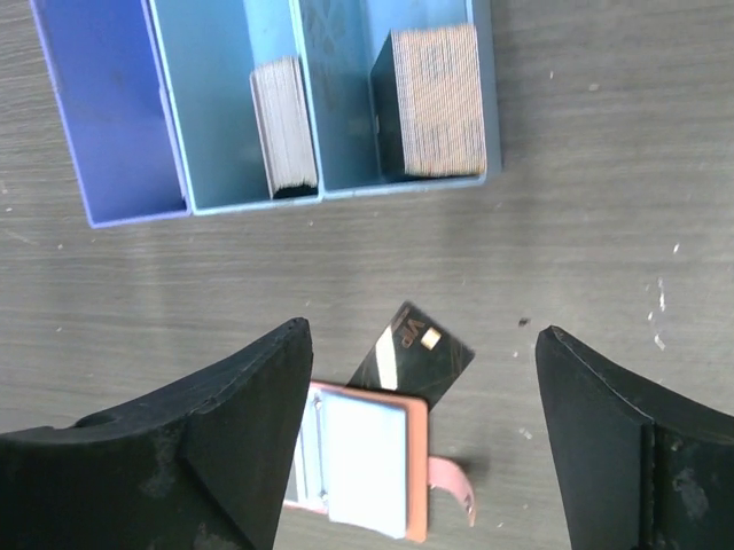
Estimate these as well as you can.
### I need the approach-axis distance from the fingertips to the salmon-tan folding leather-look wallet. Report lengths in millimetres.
Around 27mm to go.

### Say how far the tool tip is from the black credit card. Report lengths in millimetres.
The black credit card is 167mm away.

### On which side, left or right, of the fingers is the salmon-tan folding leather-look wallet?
From what I can see, left.

